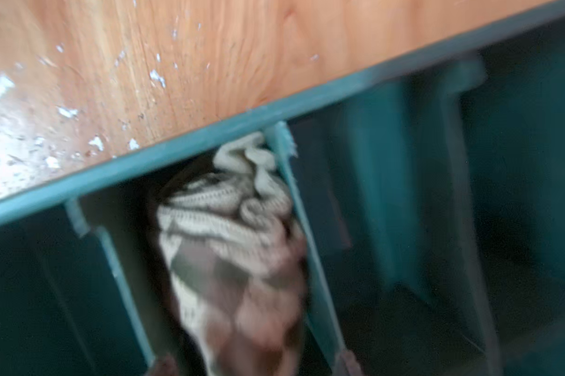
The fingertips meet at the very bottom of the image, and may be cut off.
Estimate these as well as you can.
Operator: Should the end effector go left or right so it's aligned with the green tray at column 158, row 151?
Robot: left
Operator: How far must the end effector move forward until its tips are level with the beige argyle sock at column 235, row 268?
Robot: 2.4 centimetres
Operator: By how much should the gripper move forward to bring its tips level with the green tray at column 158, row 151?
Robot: 1.4 centimetres
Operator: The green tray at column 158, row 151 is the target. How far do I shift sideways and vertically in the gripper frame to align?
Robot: 2.4 centimetres to the left; 6.0 centimetres up
